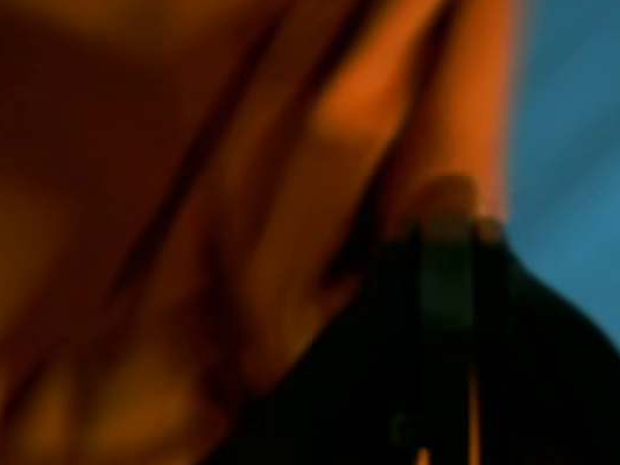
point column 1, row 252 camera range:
19.0 centimeters.
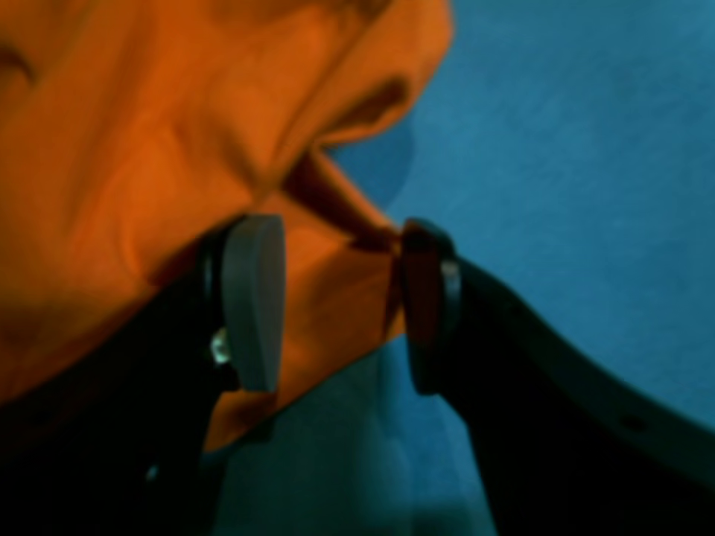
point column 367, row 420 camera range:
12.2 centimeters.
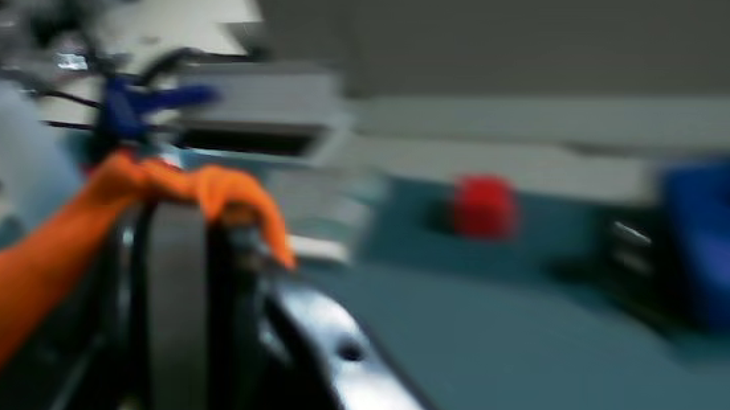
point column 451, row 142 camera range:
61.6 centimeters.
